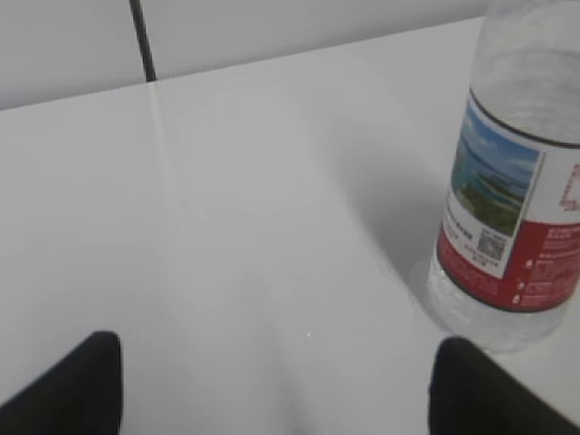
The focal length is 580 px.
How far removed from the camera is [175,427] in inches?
9.59

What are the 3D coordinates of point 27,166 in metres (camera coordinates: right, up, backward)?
(-0.175, 0.034, -0.383)

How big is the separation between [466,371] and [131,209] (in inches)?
10.98

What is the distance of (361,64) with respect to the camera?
0.480 meters

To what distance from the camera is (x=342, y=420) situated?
24.5cm

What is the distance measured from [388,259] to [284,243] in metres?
0.057

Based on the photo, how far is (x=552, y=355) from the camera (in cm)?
26.8

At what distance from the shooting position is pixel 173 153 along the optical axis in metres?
0.391

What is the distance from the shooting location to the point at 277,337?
27.7 cm

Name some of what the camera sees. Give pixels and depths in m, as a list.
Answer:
- bottle (544, 169): 0.200 m

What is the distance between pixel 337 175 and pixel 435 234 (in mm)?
75

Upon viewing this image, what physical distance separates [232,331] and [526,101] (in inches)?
6.46

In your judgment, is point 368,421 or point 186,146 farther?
point 186,146

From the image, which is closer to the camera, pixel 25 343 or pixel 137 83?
pixel 25 343

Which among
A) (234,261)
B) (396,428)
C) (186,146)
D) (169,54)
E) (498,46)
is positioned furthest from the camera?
(169,54)

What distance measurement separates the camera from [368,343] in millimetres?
274

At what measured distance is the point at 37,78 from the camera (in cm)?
44.6

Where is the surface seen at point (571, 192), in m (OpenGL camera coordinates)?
(0.096, 0.009, -0.203)
